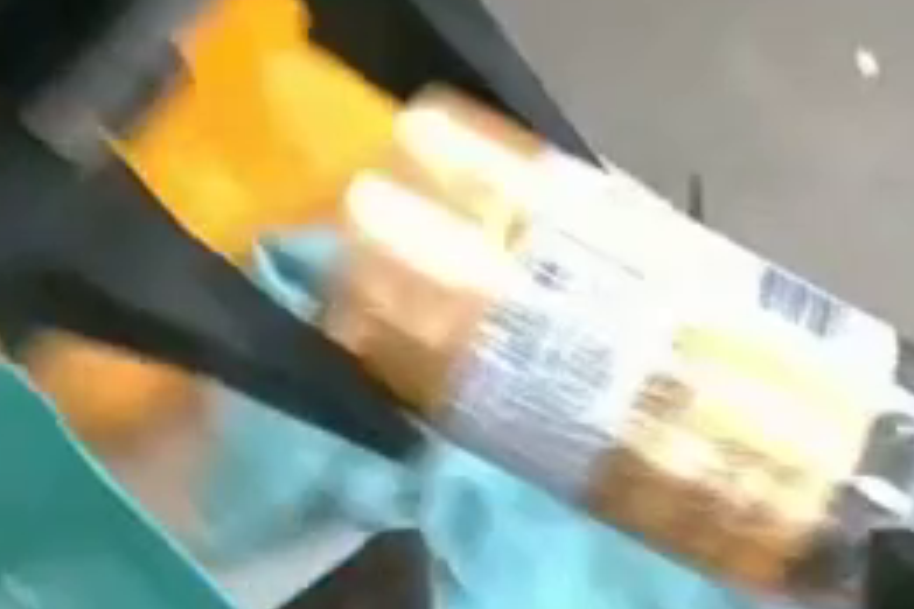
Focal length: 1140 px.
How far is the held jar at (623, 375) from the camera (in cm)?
20.6
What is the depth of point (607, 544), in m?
0.447
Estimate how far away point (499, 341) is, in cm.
19.5
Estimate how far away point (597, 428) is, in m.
0.197
